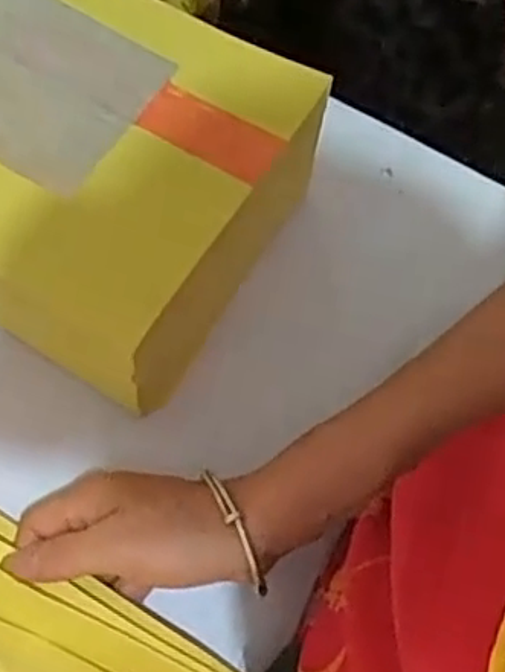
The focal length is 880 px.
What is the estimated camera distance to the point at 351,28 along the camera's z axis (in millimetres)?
675

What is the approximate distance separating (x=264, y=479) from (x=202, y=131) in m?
0.157

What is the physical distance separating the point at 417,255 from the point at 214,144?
15.5 cm

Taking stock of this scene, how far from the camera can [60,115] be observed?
0.406 m

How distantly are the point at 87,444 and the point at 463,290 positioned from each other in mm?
218

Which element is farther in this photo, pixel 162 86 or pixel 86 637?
pixel 162 86

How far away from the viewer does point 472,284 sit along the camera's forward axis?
19.29 inches

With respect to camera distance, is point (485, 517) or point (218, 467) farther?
point (218, 467)

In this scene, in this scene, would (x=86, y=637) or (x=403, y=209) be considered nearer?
(x=86, y=637)

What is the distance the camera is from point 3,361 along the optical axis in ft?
1.385

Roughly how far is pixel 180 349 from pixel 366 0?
385mm

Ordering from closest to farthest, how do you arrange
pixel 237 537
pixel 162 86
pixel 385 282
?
pixel 237 537 → pixel 162 86 → pixel 385 282

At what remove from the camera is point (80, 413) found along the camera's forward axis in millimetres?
437

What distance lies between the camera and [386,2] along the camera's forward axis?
65.5 cm

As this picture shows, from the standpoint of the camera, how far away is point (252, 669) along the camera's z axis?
16.05 inches

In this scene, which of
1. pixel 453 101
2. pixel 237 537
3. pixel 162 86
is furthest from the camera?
pixel 453 101

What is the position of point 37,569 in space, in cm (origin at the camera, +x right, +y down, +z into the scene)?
(-9.4, 10.2, 37.7)

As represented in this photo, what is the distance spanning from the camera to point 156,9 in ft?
1.395

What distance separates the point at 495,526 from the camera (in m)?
0.229

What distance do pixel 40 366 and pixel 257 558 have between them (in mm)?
144

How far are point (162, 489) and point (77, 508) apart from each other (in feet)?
0.132

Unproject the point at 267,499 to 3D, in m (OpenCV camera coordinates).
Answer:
(0.006, 0.068, 0.367)

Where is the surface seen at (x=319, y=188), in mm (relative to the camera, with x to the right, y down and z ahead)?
(37, -84, 504)
